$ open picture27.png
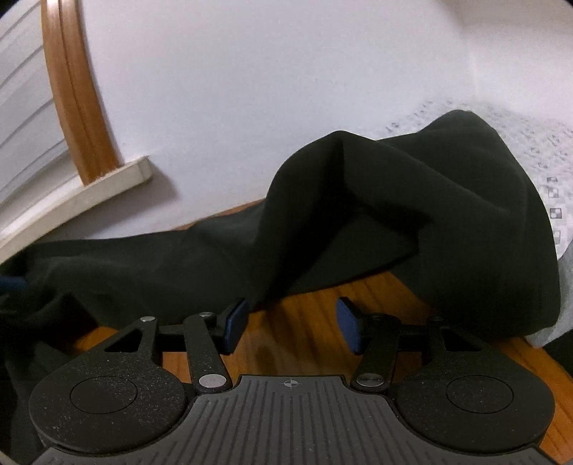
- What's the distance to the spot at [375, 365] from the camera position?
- 6.4 centimeters.
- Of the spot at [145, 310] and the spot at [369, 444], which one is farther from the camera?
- The spot at [145, 310].
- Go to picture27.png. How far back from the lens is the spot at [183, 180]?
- 28.7 centimeters.
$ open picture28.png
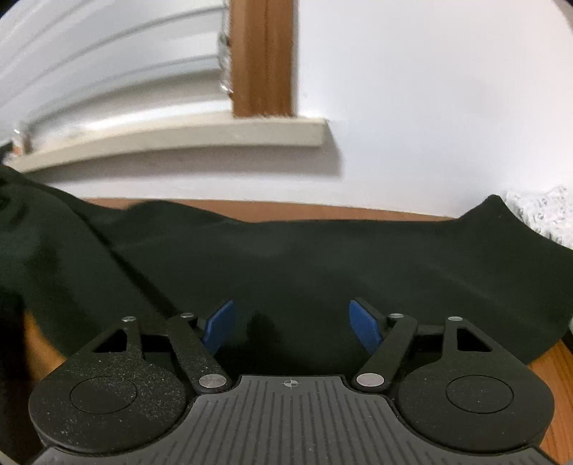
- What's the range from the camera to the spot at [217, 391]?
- 5.4 centimeters.
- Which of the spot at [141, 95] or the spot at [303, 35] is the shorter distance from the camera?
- The spot at [303, 35].
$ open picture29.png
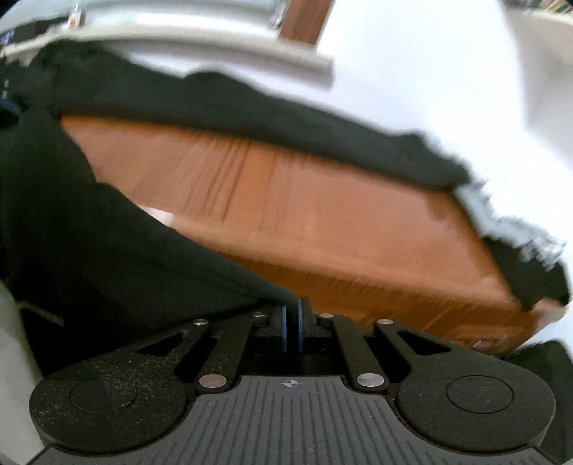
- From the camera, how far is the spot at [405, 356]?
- 6.6 centimeters.
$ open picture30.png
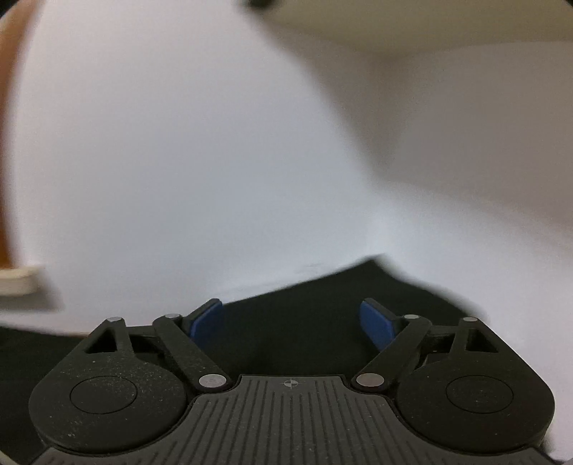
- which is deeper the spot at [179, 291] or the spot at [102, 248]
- The spot at [179, 291].
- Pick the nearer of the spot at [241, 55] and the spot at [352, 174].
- The spot at [241, 55].
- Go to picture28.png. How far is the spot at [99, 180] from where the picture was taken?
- 32.9 centimeters.
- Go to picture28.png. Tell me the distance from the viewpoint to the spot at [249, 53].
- 22.4 centimeters.
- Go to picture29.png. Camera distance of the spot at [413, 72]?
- 39.4 centimeters.
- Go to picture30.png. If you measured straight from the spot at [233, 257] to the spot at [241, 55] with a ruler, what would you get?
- 26.2 centimeters.
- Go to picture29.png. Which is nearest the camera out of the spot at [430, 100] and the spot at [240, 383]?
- The spot at [240, 383].
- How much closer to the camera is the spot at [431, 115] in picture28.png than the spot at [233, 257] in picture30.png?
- 11.3 centimeters.
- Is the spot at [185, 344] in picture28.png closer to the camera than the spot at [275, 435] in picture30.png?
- No.
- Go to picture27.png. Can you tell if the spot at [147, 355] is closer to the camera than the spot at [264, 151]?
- Yes.
